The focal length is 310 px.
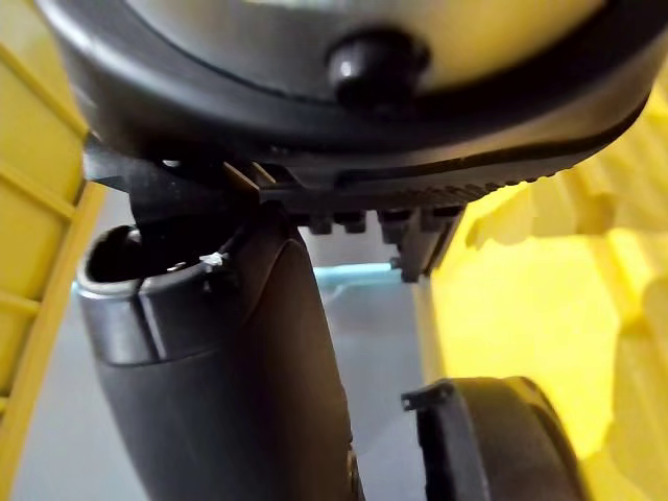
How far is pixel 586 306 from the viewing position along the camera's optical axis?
0.348ft

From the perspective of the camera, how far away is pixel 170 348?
0.05 m

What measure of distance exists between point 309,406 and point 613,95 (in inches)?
3.40

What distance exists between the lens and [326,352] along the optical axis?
82 mm

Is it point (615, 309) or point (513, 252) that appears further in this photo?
point (513, 252)

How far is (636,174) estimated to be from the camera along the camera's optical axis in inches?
3.61

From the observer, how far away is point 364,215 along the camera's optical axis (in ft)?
0.35

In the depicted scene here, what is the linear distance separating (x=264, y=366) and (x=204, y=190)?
0.134ft

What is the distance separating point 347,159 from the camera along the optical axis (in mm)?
64

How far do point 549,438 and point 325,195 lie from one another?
123mm

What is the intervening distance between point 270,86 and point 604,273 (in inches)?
4.35

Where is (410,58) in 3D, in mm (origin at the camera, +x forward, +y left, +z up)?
(48, -11, 30)

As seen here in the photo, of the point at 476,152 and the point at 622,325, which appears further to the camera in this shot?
the point at 622,325

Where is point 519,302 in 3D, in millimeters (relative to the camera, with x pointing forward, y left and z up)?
(144, -81, -21)

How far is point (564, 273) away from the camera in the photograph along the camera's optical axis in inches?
4.54

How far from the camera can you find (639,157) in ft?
0.30

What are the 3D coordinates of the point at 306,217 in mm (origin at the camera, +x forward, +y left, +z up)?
(103, 11, 12)

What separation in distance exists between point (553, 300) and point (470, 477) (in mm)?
83

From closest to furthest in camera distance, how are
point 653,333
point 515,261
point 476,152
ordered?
point 476,152
point 653,333
point 515,261

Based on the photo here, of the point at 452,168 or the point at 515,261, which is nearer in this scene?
the point at 452,168

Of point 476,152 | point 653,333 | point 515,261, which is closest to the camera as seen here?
point 476,152

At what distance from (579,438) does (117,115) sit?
6.40 inches

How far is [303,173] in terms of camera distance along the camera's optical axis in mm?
72
